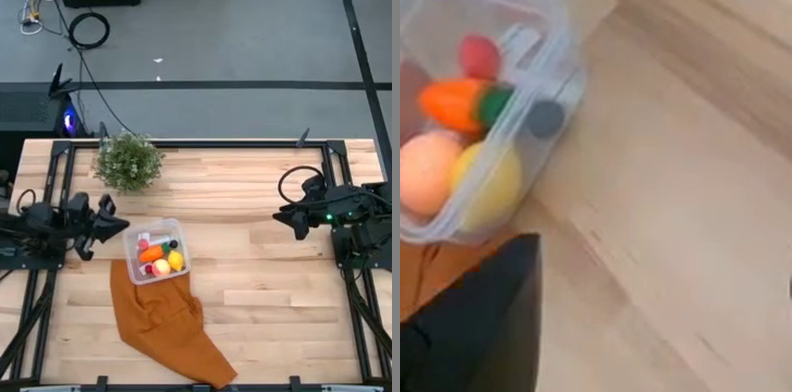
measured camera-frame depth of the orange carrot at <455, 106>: 454 mm.
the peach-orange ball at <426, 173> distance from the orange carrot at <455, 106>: 52 mm.
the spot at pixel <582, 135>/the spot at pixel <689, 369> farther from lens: The spot at pixel <582, 135>.
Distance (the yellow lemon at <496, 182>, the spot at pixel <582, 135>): 68 mm.
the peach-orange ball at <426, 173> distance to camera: 434 mm.
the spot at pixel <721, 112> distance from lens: 388 mm.
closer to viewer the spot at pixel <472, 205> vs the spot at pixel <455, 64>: The spot at pixel <472, 205>.
